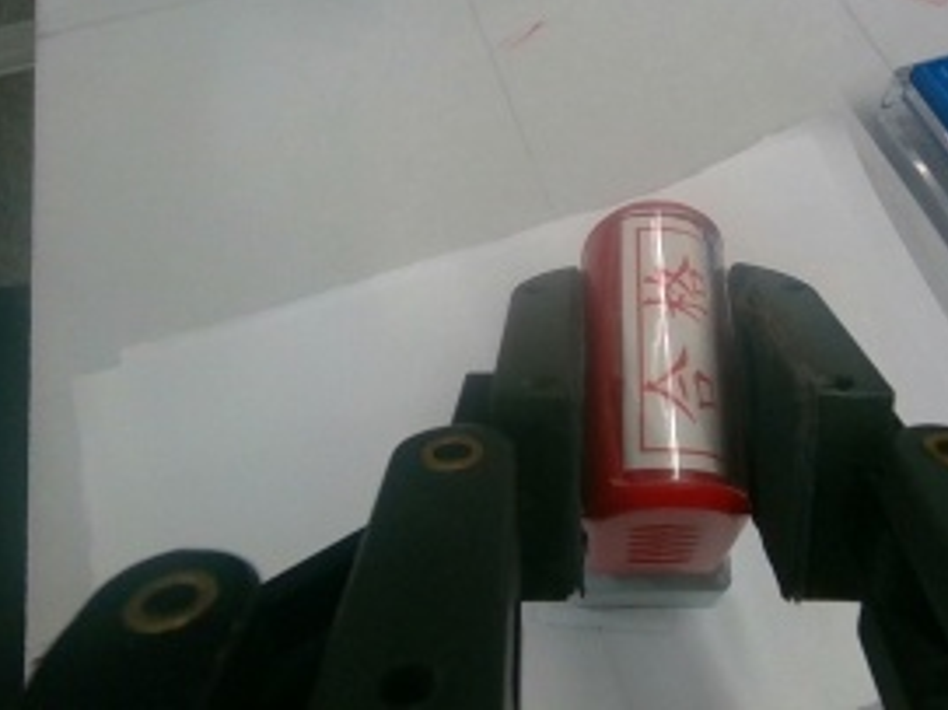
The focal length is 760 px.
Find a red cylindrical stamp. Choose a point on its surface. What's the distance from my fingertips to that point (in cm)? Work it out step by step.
Where the fingertips would meet: pixel (649, 348), depth ~ 11.2 cm
Red cylindrical stamp: pixel (666, 494), depth ~ 8.1 cm
Forward = object depth - fingertip depth = 8.1 - 11.2 = -3.1 cm
Right of the fingertips ~ -0.1 cm
Down from the fingertips ~ 1.4 cm
Distance = sqrt(forward**2 + right**2 + down**2) = sqrt((-3.1)**2 + (-0.1)**2 + 1.4**2) = 3.4 cm
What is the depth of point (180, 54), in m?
0.188
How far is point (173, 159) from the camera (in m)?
0.173
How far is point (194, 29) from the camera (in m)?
0.192
